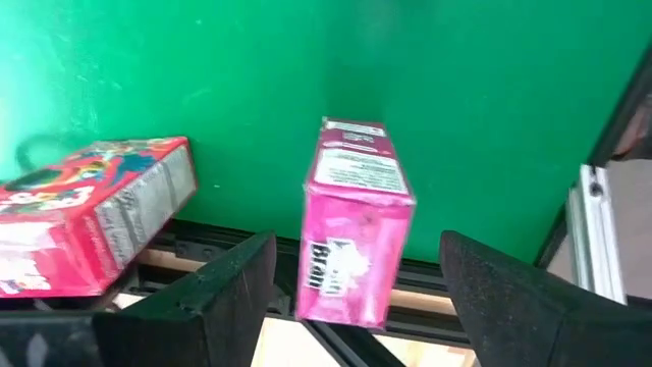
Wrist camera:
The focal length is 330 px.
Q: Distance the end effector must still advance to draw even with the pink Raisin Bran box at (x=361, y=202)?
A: Approximately 2.3 centimeters.
